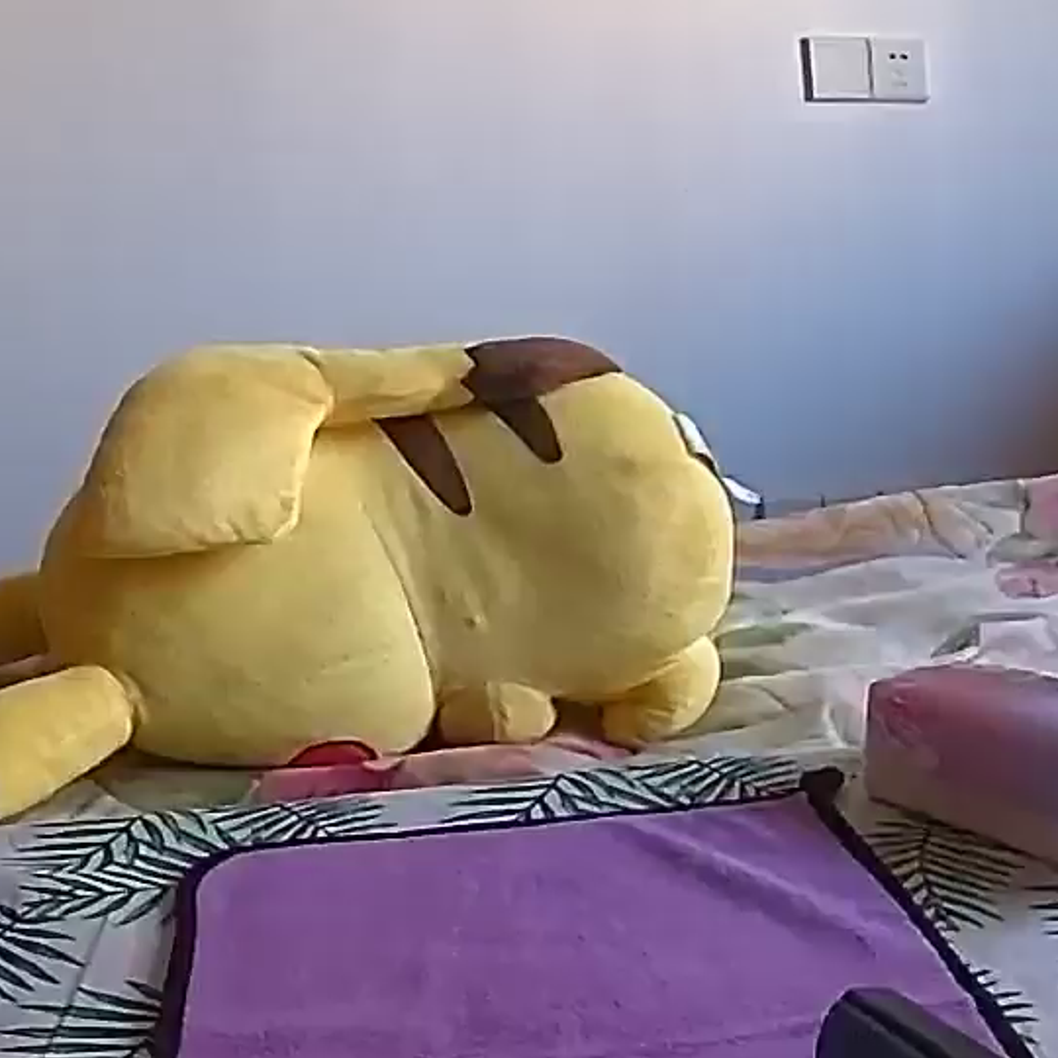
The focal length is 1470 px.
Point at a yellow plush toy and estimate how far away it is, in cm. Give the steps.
Position in the image: (384, 561)
Endpoints: (293, 346), (338, 743)
Apparent size = sqrt((338 - 293)^2 + (743 - 346)^2) = 400 px
Physical size ≈ 21.5 cm
Depth = focal length * physical size / apparent size = 1470 * 21.5 / 400 = 79.0 cm
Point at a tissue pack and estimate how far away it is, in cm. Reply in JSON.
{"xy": [1049, 769], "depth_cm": 55.3}
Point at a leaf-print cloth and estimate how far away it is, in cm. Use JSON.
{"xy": [30, 933], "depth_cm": 57.5}
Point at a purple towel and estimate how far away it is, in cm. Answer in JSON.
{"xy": [518, 1033], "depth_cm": 47.8}
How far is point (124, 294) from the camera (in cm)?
171.0
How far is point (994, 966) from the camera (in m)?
0.493
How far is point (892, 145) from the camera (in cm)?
168.7
